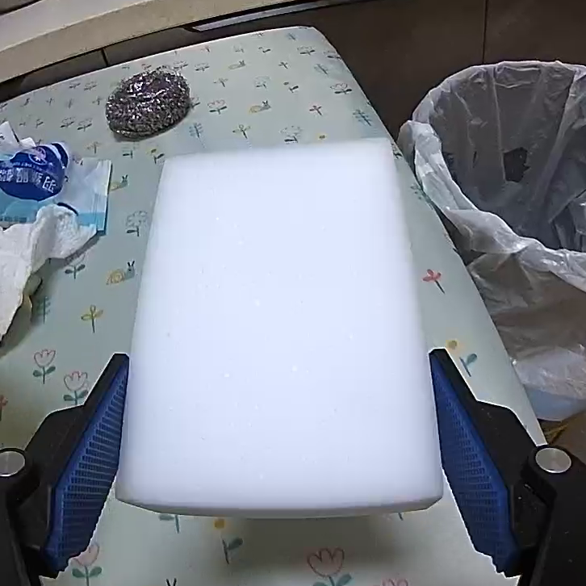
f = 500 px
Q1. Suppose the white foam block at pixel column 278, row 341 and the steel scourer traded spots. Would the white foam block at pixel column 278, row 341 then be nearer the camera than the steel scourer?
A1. no

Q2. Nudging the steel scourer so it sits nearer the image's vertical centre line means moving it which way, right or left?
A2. right

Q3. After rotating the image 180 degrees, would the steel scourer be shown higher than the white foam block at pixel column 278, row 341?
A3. no

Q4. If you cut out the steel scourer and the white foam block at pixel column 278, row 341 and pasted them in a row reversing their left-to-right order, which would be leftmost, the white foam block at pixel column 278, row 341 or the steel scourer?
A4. the white foam block

